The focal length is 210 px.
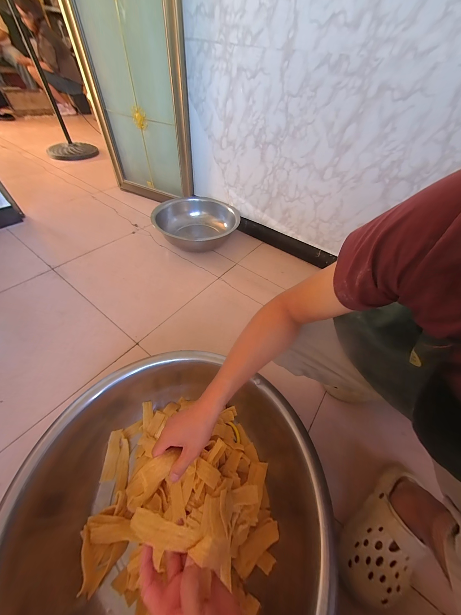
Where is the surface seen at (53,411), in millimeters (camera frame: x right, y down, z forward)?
(-489, 287, 567)

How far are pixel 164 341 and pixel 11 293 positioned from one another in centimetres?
66.5

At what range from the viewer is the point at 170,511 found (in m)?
0.401

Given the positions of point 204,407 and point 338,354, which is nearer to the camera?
point 204,407

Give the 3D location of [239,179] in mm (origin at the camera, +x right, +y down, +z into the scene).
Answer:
(44, -642, 1027)

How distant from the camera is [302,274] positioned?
99.4 centimetres

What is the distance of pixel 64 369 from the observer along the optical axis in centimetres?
64.6

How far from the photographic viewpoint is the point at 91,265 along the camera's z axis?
95.2 centimetres

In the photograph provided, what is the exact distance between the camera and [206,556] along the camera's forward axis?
10.43 inches

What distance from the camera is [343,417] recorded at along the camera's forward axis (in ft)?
2.001

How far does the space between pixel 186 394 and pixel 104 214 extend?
1.187 m

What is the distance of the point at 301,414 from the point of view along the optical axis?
24.23 inches

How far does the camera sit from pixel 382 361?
1.188ft

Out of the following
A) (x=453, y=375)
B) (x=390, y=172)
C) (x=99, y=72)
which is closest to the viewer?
(x=453, y=375)

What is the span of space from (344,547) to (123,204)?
170.9 centimetres

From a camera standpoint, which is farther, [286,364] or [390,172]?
[390,172]

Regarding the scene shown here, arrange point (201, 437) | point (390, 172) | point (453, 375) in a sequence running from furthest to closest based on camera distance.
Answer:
point (390, 172) > point (201, 437) > point (453, 375)

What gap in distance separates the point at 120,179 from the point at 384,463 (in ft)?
6.213

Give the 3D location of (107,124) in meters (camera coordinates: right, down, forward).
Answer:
(-0.704, -1.048, 1.178)

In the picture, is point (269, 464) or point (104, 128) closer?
point (269, 464)

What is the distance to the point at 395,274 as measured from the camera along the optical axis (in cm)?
20.9

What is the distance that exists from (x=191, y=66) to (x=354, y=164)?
800 millimetres

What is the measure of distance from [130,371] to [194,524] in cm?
32.4
